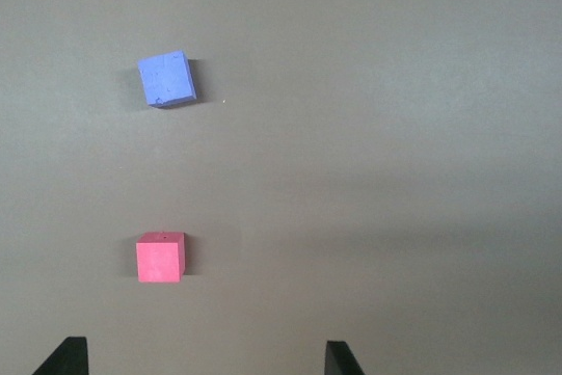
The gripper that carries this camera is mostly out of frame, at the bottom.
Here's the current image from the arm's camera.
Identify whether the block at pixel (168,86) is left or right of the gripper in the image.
The block at pixel (168,86)? left.

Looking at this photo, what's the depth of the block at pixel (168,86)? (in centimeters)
The depth is 53.0 cm.

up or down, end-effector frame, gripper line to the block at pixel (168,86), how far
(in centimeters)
Go 19.3 cm up.

